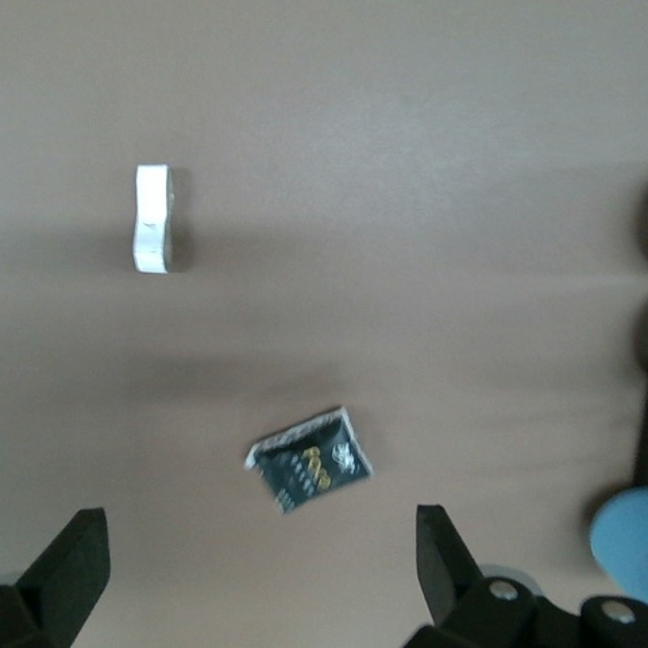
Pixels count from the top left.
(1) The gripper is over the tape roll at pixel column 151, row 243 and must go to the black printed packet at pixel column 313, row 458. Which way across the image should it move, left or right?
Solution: Right
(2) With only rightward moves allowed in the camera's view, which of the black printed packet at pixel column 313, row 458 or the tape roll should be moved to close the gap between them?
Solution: The tape roll
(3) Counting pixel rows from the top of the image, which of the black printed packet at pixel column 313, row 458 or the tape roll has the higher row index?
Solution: The black printed packet
